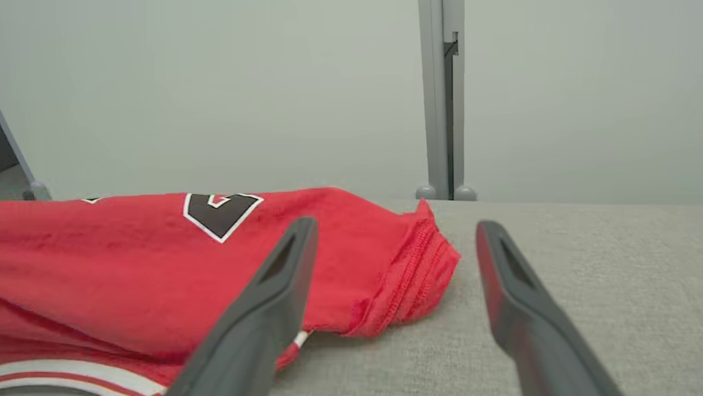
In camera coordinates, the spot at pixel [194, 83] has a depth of 78.2cm.
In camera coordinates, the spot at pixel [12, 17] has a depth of 84.4cm.
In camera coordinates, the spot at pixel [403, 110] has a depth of 67.7cm.
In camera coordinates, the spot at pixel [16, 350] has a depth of 25.9cm.
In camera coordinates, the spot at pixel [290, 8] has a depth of 66.2cm.
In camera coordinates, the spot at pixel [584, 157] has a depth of 61.0cm.
